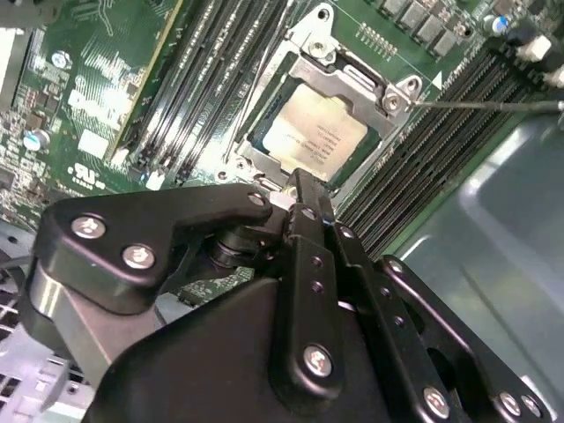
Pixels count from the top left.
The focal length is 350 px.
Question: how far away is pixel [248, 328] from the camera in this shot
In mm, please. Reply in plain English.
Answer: From where the picture was taken, pixel [248, 328] is about 71 mm away.

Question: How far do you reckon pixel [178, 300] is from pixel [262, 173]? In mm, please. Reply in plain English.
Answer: The Euclidean distance from pixel [178, 300] to pixel [262, 173] measures 115 mm.

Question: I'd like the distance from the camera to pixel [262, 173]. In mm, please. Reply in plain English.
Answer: The distance from the camera to pixel [262, 173] is 191 mm.

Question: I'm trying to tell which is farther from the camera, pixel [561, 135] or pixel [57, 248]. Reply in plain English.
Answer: Comparing pixel [57, 248] and pixel [561, 135], the more distant object is pixel [561, 135].

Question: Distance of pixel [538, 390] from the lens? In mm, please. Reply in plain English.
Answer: The photo places pixel [538, 390] at a depth of 125 mm.

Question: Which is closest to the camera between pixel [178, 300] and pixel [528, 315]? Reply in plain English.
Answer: Of pixel [178, 300] and pixel [528, 315], the one in front from the camera's view is pixel [528, 315].

